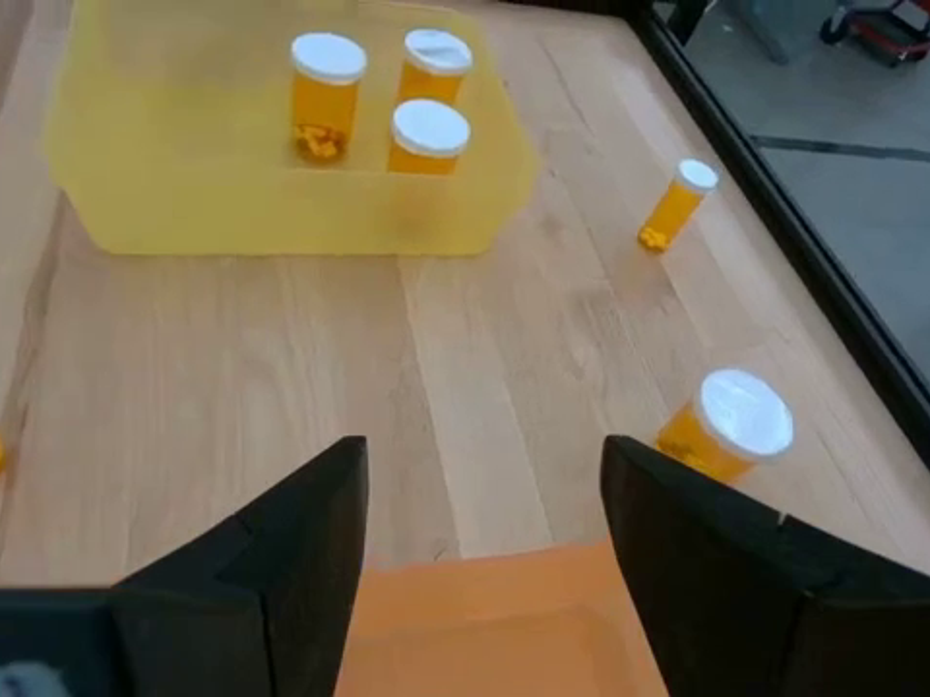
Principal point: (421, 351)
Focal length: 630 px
**Question:** Along the camera's axes (x right, y down, z forward), how many centimeters is the small amber medicine bottle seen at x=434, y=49 from the gripper's fingertips in x, in y, and in z? Make each value positive if it lies on that axis's positive side of the fingertips.
**Answer:** (-0.3, -21.4, 29.4)

